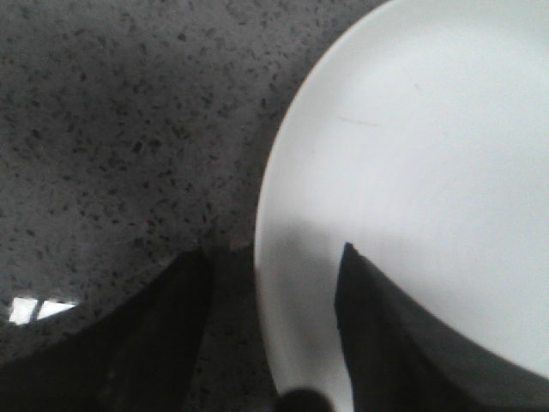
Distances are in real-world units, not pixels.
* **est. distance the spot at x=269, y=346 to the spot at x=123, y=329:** 5 cm
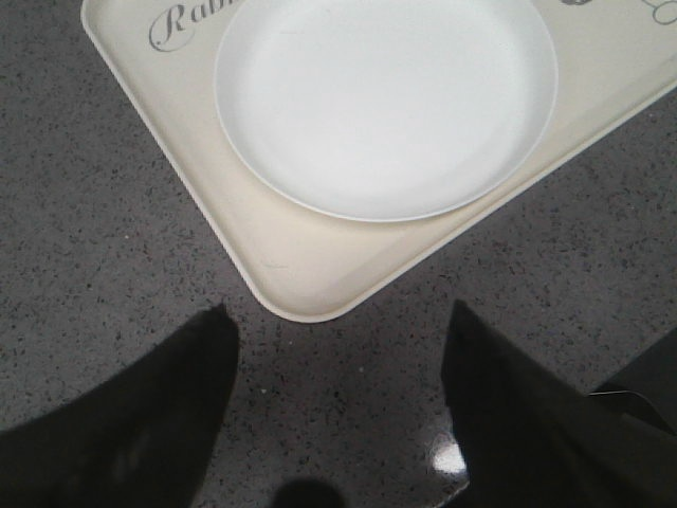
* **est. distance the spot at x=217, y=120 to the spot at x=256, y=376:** 15 cm
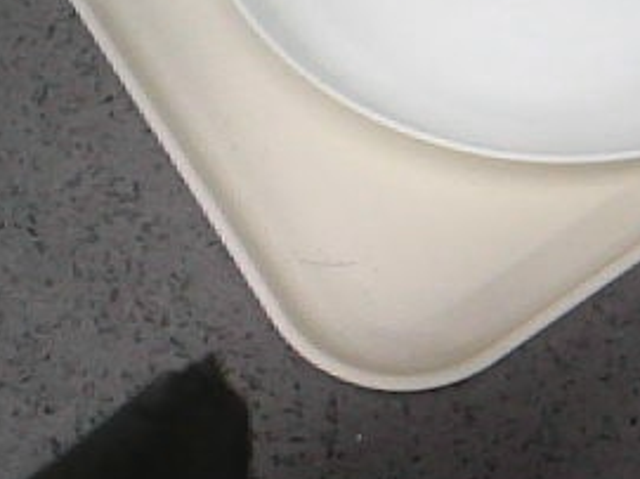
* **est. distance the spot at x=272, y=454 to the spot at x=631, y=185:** 10 cm
